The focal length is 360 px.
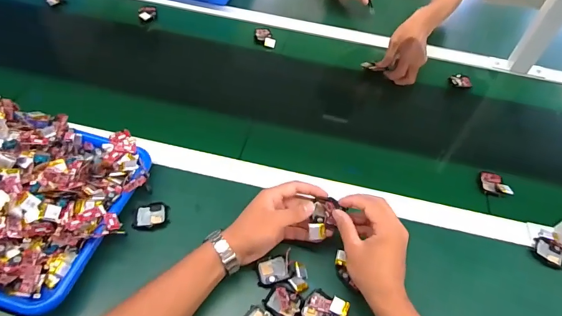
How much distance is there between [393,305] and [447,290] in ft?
0.516

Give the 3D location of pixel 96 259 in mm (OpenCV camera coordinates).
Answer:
(-234, 129, 475)

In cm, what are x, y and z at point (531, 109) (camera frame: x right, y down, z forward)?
(54.8, -10.7, 77.2)

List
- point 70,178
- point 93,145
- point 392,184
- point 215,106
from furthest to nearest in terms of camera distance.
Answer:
1. point 215,106
2. point 392,184
3. point 93,145
4. point 70,178

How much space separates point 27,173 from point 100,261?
14.2 cm

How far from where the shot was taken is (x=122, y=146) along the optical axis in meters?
0.544

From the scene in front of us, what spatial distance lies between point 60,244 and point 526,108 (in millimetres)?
899

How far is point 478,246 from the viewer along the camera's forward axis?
51.1cm

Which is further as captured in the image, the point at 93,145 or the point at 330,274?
the point at 93,145

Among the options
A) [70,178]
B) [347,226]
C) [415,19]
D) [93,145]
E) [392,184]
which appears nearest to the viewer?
[347,226]

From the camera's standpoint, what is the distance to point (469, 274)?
0.498 metres

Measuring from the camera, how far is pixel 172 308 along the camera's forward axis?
0.405m

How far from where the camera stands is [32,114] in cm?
56.6

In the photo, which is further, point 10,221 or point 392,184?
point 392,184

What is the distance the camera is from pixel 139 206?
1.733 ft

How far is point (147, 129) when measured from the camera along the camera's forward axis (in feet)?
2.376

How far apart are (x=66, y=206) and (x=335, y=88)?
0.892m

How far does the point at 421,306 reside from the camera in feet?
1.640

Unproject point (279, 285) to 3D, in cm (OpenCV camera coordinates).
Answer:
(-0.1, 16.3, 46.7)

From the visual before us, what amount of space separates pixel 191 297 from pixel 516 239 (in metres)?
0.470

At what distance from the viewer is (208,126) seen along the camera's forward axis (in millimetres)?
802

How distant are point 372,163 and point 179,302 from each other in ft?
1.256

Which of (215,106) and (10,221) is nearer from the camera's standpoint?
(10,221)
